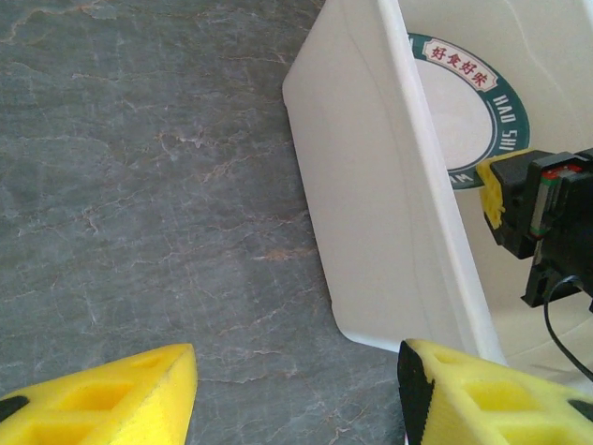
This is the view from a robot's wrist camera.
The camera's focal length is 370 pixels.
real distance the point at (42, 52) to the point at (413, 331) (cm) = 35.1
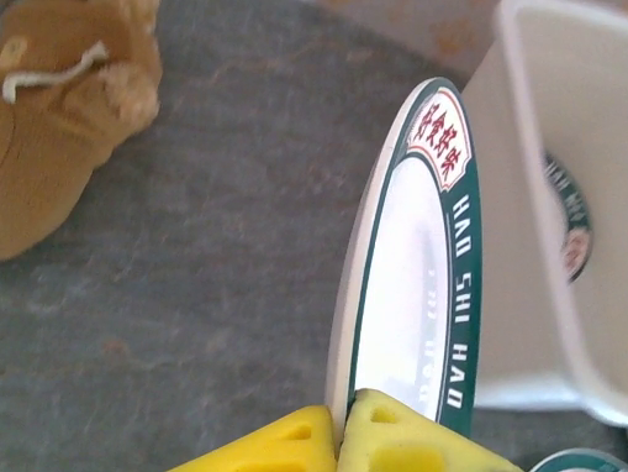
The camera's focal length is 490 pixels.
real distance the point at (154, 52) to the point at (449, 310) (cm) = 32.1
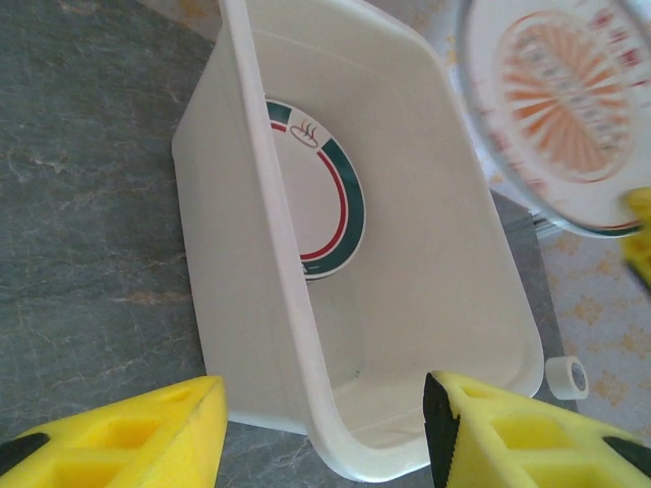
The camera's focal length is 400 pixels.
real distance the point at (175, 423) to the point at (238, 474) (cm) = 29.8
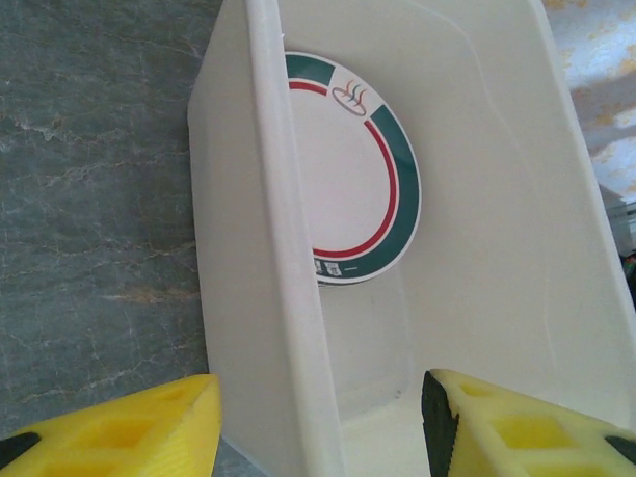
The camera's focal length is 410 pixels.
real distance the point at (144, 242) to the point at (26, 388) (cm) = 10.8
